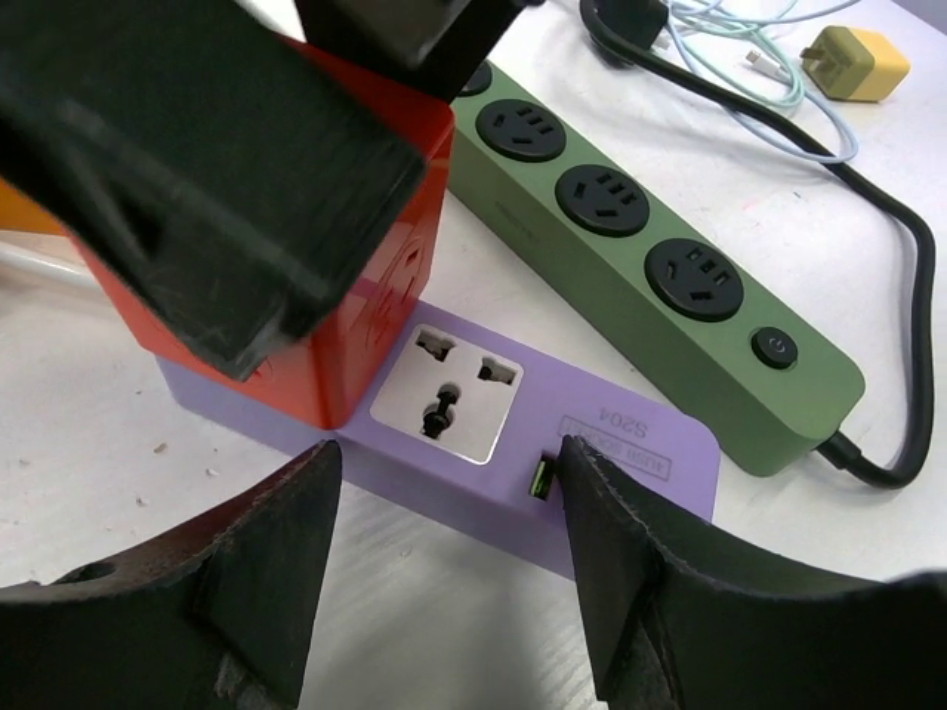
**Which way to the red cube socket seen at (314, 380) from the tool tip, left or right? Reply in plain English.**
To center on the red cube socket seen at (314, 380), the arm must translate left.

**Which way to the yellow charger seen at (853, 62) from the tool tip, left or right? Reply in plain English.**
To center on the yellow charger seen at (853, 62), the arm must translate right.

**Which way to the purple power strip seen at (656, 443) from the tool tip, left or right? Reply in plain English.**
To center on the purple power strip seen at (656, 443), the arm must translate right.

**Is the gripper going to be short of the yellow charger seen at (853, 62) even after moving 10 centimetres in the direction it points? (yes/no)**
Yes

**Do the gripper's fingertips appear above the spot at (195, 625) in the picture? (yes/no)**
Yes.

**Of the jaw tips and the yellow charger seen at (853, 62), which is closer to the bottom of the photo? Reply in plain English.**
The jaw tips are closer to the bottom edge than the yellow charger seen at (853, 62).

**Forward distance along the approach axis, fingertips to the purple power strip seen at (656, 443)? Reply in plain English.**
The forward offset of the purple power strip seen at (656, 443) from the gripper's fingertips along the approach axis is 0.3 inches.

